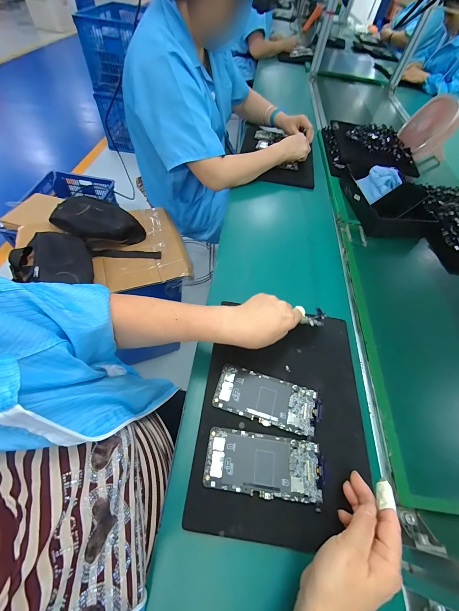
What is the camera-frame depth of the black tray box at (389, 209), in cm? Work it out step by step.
Edge pixels: (341, 172), (433, 227)
True size across the view ≈ 28.7 cm
Size in pixels = √((433 − 341)² + (227 − 172)²) = 107 px
Focal length ≈ 260 px
Distance from the camera = focal length × true size ÷ size in pixels = 260 × 28.7 ÷ 107 = 69.7 cm
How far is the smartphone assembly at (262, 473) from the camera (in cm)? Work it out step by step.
Edge pixels: (205, 455), (323, 477)
True size across the view ≈ 16.6 cm
Size in pixels = √((323 − 205)² + (477 − 455)²) = 120 px
Distance from the camera = focal length × true size ÷ size in pixels = 260 × 16.6 ÷ 120 = 36.0 cm
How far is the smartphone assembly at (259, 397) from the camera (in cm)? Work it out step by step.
Edge pixels: (216, 386), (318, 417)
True size across the view ≈ 17.0 cm
Size in pixels = √((318 − 216)² + (417 − 386)²) = 107 px
Distance from the camera = focal length × true size ÷ size in pixels = 260 × 17.0 ÷ 107 = 41.3 cm
